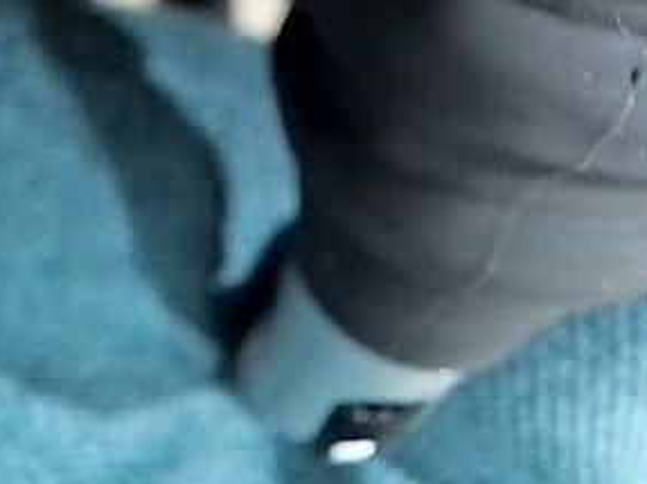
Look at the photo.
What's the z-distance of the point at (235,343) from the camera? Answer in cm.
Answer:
9.4 cm
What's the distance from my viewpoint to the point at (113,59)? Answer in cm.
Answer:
9.5 cm
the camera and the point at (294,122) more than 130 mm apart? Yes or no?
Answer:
no
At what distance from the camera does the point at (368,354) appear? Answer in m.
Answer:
0.079 m
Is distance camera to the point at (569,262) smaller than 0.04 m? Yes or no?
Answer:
no
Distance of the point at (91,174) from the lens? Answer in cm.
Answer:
9.3 cm
